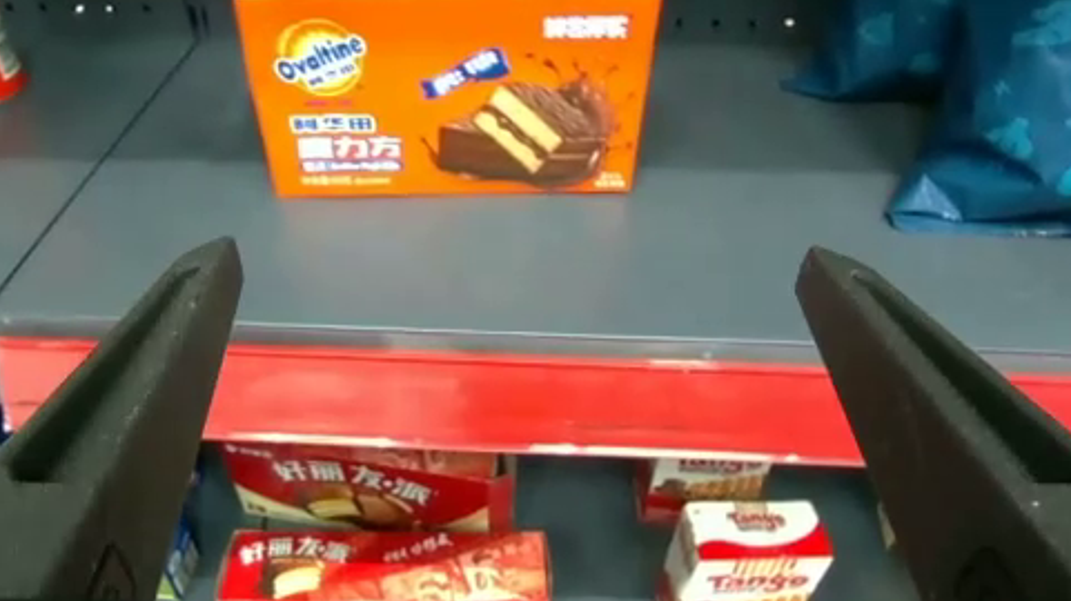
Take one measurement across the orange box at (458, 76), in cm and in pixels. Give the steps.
Actual size: about 18.2 cm
Endpoints: (251, 79), (649, 75)
Size in the image = sqrt((649 - 251)^2 + (79 - 75)^2) = 398 px
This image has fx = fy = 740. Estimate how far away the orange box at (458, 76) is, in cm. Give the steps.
Distance from the camera = focal length * actual size / size in the image = 740 * 18.2 / 398 = 33.8 cm
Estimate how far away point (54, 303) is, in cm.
30.7
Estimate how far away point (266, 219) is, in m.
0.35
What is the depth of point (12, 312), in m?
0.30
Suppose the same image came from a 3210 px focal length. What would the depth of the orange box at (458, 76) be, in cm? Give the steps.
Distance from the camera = focal length * actual size / size in the image = 3210 * 18.2 / 398 = 146.8 cm
